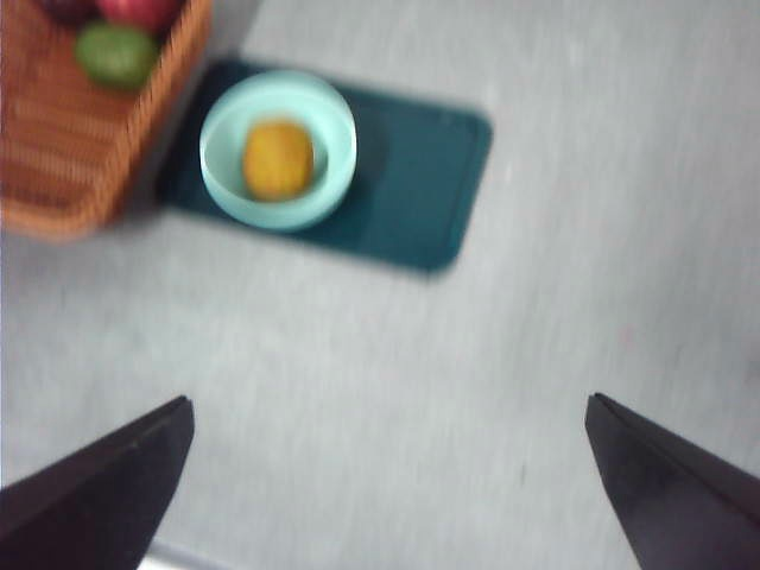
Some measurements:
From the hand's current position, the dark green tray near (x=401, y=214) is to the right.
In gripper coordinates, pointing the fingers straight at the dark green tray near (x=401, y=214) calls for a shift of 0.010 meters to the right and 0.036 meters down.
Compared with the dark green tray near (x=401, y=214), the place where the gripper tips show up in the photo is lower.
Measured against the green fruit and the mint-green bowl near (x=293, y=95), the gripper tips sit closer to the mint-green bowl.
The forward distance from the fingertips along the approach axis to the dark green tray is 0.334 meters.
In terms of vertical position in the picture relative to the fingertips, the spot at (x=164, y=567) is further down.
